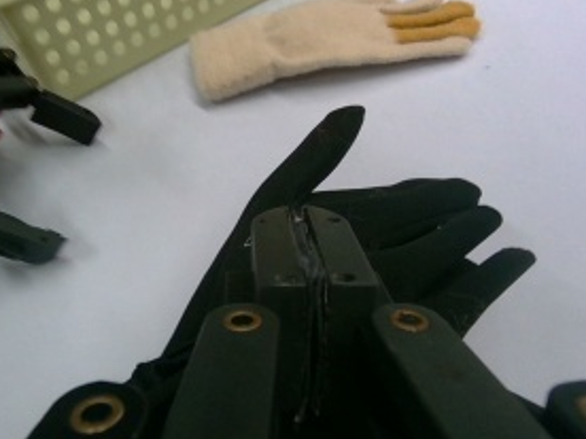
nearer of point (85, 232) and point (440, 232):
point (440, 232)
sensor-to-point (60, 160) distance (centimeters):
28.6
point (506, 255)-point (446, 7) closer to camera:
point (506, 255)
estimated depth of point (107, 300) (centimeters):
22.4
